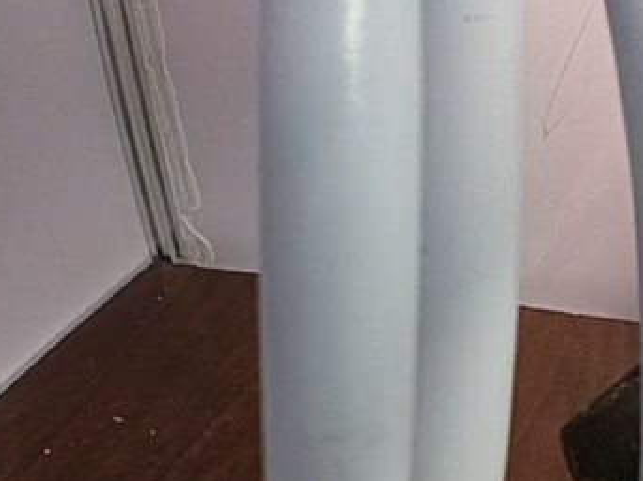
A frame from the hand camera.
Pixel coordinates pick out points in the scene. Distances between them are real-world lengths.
(1) how far is it point (495, 233) to point (501, 143)
Tell me briefly.
Solution: About 1.1 cm, straight-line.
(2) How far is point (205, 284) located from point (446, 290)? Tell me briefly.
Solution: I get 54.6 cm.
(3) I want to know how far point (623, 404) is from the camera. Tell me briefly.
Solution: 11.4 cm from the camera.
(4) Given point (501, 143) and point (100, 93), return the one closer to the camera. Tell me briefly.
Solution: Point (501, 143).
(5) distance camera point (205, 284)
Tell me briefly.
Solution: Close to 60.5 cm.
(6) For my depth test, please say which of point (446, 290) and point (57, 153) is the farther object. Tell me briefly.
Solution: Point (57, 153).
